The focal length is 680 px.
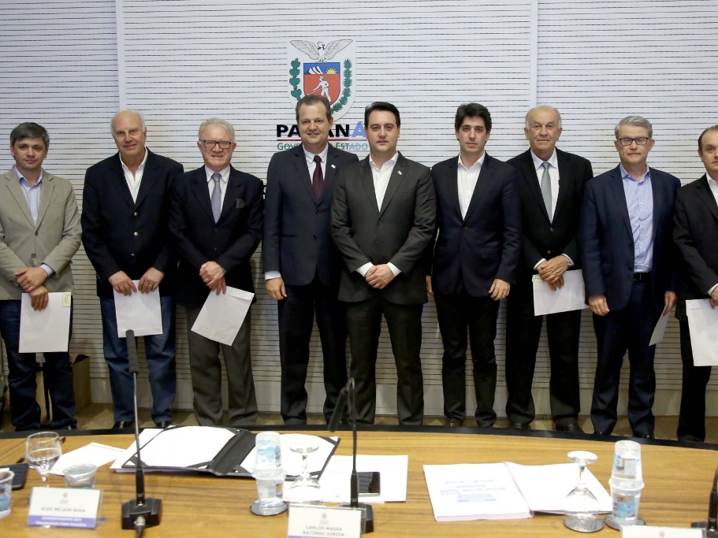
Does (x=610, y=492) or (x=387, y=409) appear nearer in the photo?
(x=610, y=492)

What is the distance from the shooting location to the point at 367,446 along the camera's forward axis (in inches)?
81.7

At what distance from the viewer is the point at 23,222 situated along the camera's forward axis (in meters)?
4.08

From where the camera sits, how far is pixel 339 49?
14.8 ft

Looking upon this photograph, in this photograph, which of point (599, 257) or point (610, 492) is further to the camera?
point (599, 257)

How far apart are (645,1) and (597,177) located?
1349mm

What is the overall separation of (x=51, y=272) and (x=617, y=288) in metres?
3.30

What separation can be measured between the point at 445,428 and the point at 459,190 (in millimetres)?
2010

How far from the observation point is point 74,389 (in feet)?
15.5

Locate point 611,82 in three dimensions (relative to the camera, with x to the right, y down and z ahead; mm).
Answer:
(1646, -1219, 4382)

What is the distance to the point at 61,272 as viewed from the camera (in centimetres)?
416

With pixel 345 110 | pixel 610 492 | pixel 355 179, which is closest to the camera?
pixel 610 492

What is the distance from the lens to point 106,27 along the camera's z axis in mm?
4698

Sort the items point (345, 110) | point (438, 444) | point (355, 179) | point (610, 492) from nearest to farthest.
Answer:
1. point (610, 492)
2. point (438, 444)
3. point (355, 179)
4. point (345, 110)

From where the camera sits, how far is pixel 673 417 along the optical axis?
4.53 metres

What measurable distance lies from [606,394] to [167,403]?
8.83 ft

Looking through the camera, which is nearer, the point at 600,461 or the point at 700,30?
the point at 600,461

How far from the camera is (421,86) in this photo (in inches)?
176

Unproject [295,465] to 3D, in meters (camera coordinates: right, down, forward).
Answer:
(-0.18, 0.55, 1.90)

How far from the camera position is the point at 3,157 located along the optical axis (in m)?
4.87

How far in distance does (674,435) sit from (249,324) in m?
2.75

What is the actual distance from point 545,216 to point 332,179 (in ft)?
4.14

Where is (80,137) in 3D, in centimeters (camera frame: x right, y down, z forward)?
(-194, -92, 479)
